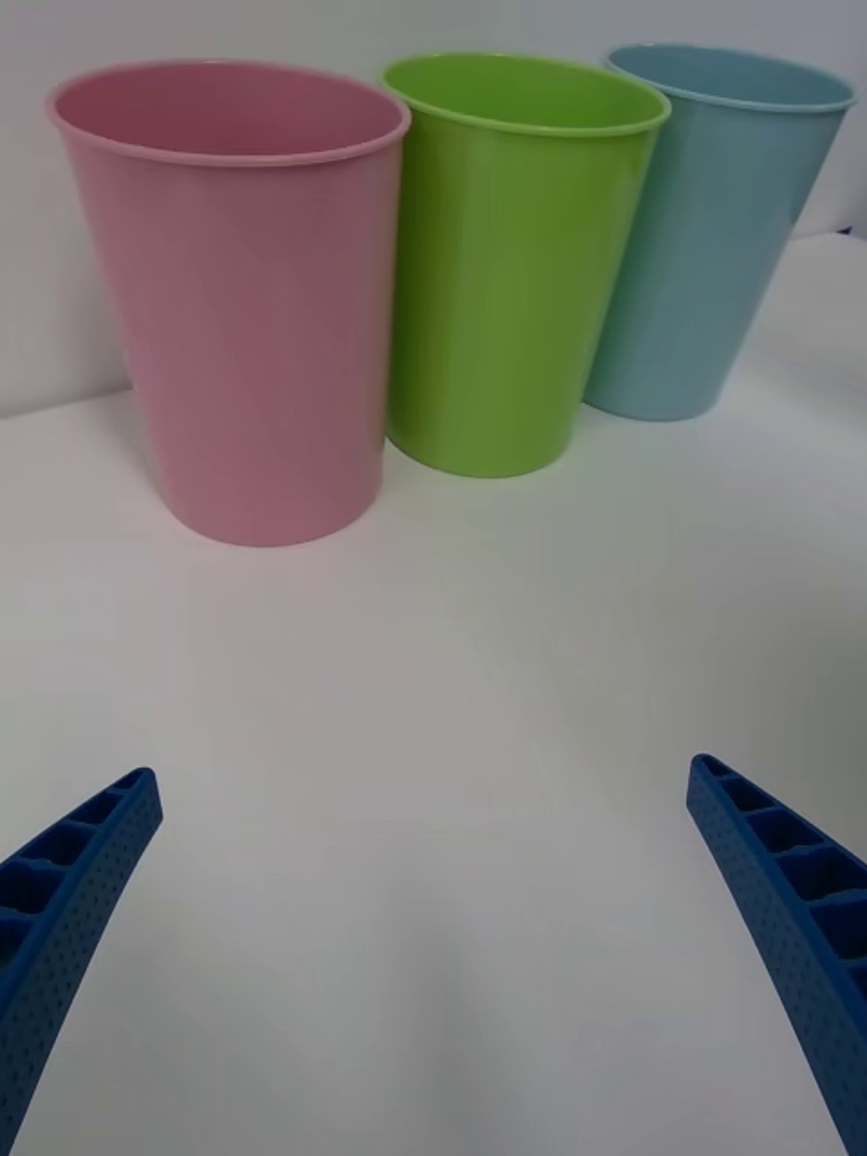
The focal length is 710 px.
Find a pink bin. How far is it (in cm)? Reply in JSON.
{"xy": [242, 289], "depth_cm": 31.3}
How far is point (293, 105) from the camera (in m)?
0.39
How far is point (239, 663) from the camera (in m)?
0.35
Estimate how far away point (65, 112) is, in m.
0.31
